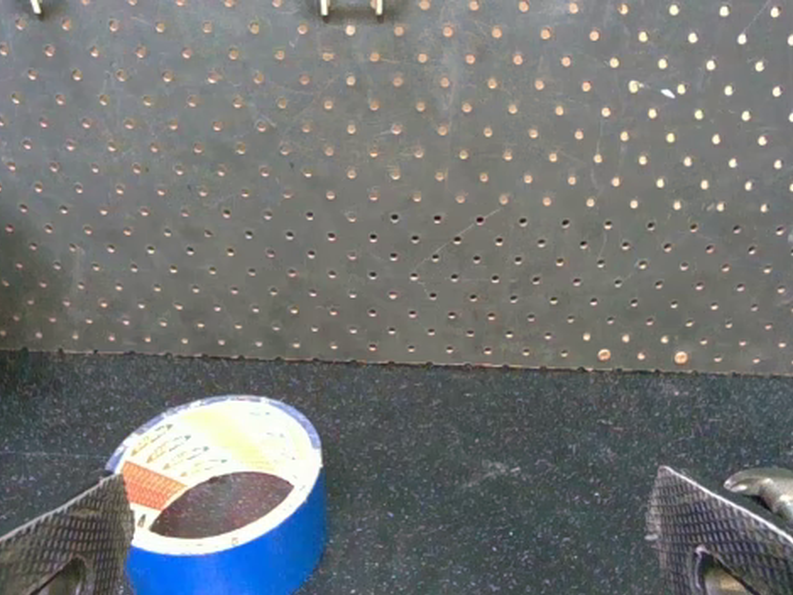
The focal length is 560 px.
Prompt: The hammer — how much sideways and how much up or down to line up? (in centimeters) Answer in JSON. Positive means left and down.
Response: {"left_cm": -19.5, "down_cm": 13.9}

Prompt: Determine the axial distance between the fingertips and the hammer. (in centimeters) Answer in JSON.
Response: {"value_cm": 13.7}

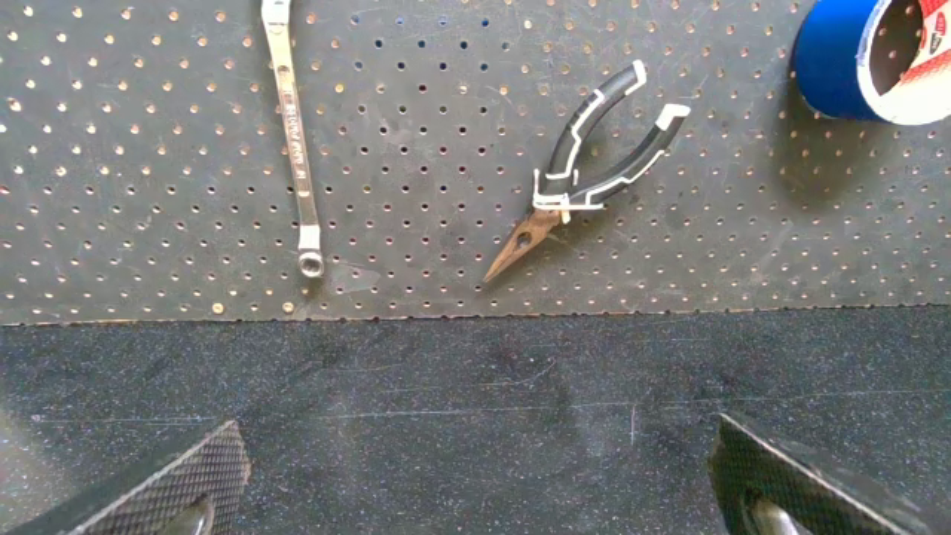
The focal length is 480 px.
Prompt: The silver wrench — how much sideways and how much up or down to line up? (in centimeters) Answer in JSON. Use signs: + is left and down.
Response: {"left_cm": 11.8, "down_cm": -5.8}

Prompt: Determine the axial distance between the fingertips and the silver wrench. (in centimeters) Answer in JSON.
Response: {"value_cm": 21.9}

